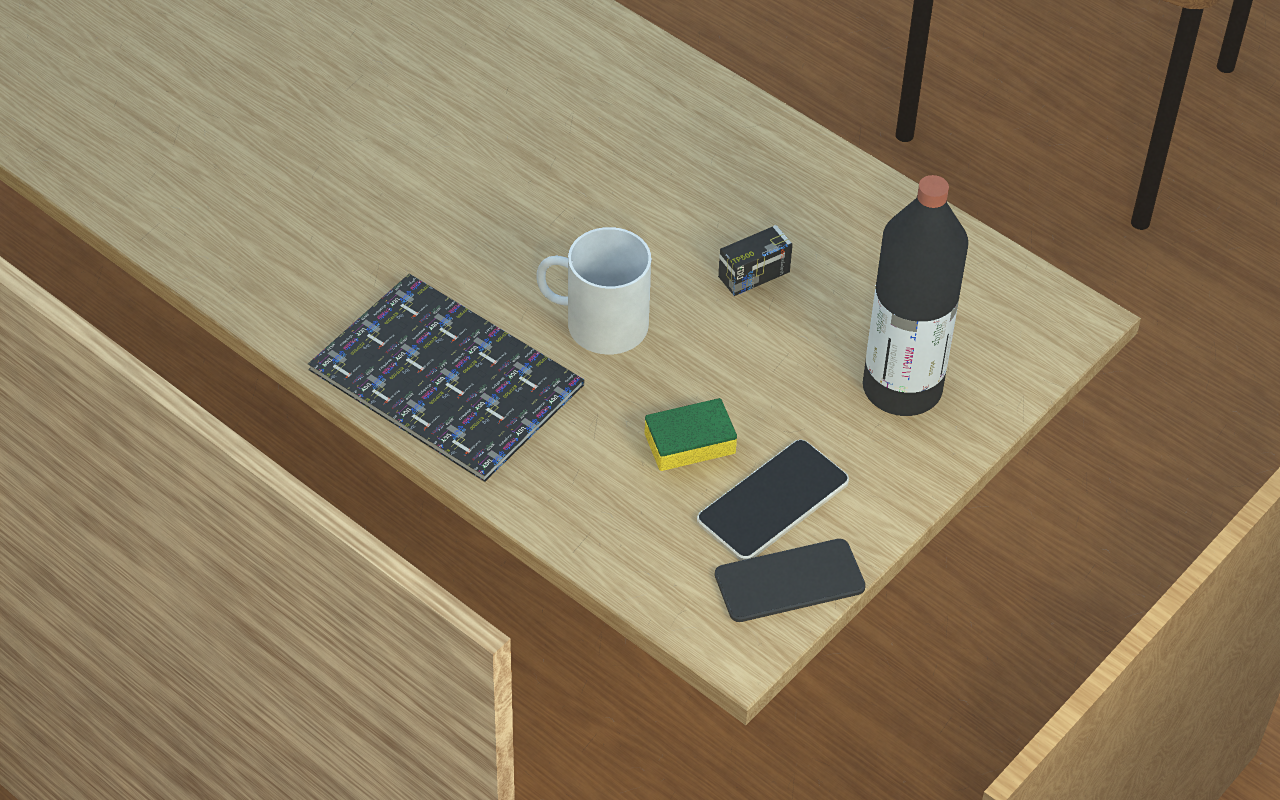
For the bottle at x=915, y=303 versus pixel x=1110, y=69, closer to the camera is the bottle at x=915, y=303.
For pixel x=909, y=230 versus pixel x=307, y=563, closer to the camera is pixel x=307, y=563.
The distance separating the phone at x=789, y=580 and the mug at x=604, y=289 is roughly 0.38 m.
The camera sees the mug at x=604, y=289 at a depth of 2.82 m.
